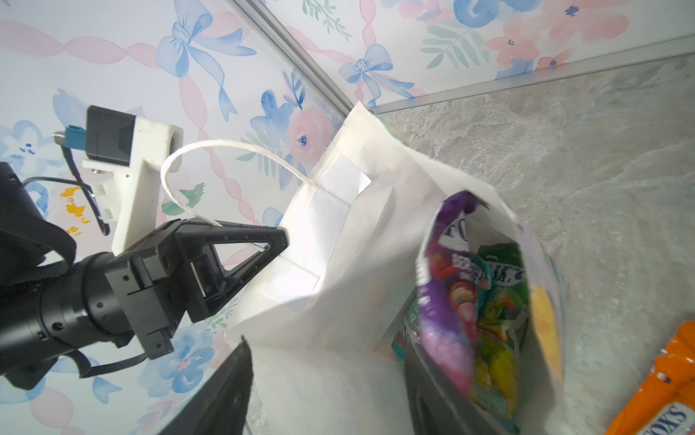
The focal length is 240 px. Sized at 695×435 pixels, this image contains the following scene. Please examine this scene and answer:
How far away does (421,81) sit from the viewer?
495 mm

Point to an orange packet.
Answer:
(658, 395)

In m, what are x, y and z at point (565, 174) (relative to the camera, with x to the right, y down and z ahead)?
(0.286, -0.049, 0.293)

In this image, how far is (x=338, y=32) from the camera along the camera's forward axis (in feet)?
1.576

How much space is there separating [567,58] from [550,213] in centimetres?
22.8

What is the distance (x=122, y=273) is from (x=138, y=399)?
0.539 metres

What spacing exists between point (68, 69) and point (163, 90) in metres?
0.119

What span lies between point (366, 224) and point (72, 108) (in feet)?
1.569

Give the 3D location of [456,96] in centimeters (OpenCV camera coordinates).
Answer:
(23.8, -21.1, 45.3)

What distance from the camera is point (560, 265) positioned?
10.52 inches

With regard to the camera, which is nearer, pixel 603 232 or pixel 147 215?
pixel 147 215

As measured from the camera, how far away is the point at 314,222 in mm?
203

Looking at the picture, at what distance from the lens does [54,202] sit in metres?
0.369

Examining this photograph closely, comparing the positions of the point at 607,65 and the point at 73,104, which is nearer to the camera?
the point at 607,65

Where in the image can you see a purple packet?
(443, 286)

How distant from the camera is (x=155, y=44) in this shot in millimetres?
424

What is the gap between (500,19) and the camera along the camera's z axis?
34.1cm

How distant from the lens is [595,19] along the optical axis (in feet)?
0.986

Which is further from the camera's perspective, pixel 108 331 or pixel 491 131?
pixel 491 131
